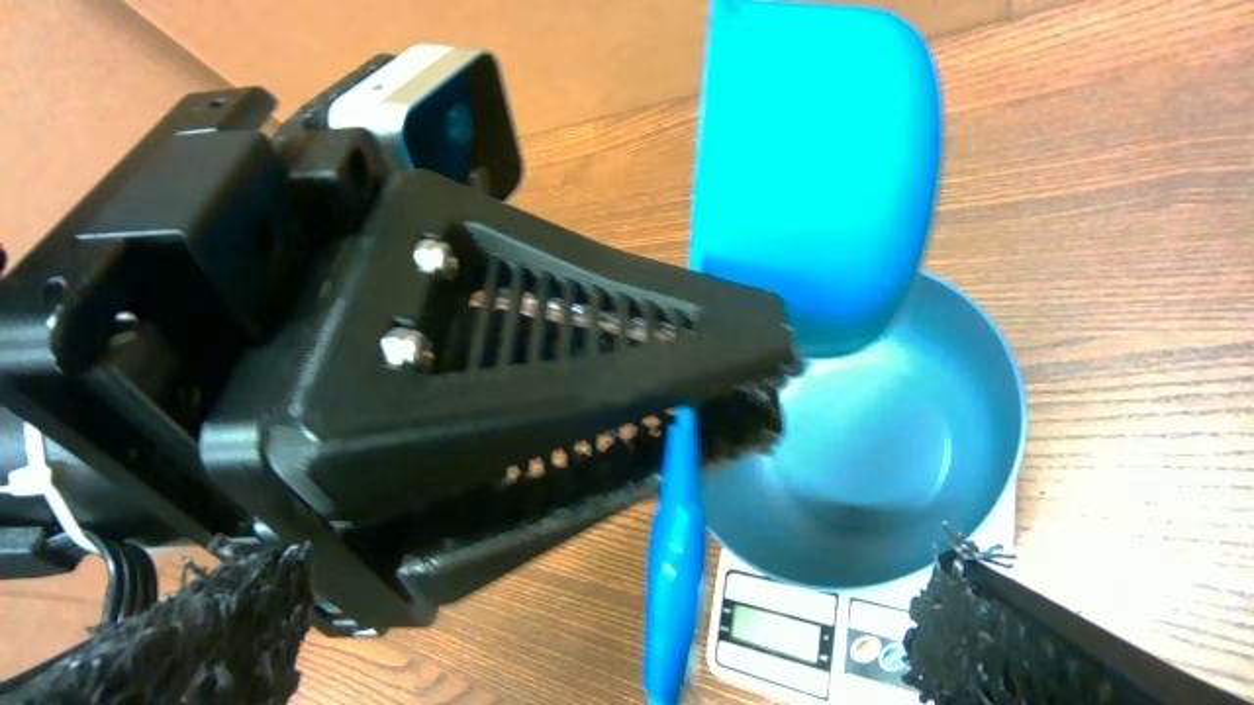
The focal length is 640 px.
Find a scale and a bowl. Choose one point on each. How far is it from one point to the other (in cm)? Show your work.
Scale: pixel (804, 627), depth ~ 35.3 cm
Bowl: pixel (921, 431), depth ~ 34.4 cm
Offset across the image ~ 12.7 cm
Depth offset = 35.3 - 34.4 = 0.9 cm
Distance = sqrt(offset across the image**2 + depth offset**2) = sqrt(12.7**2 + 0.9**2) = 12.7 cm
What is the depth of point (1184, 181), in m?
0.360
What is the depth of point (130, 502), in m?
0.104
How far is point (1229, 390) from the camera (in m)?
0.313
